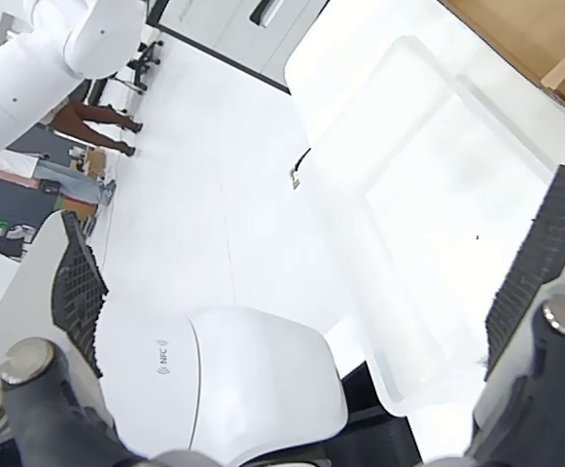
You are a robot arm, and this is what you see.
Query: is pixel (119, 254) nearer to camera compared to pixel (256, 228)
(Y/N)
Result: N
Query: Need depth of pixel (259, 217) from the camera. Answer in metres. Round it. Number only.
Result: 2.4
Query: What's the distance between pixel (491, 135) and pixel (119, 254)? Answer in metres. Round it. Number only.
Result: 4.0
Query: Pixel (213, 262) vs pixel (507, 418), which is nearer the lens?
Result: pixel (507, 418)
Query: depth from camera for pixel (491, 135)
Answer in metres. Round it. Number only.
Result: 0.4
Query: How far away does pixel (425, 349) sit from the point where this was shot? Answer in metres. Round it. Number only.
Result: 0.4
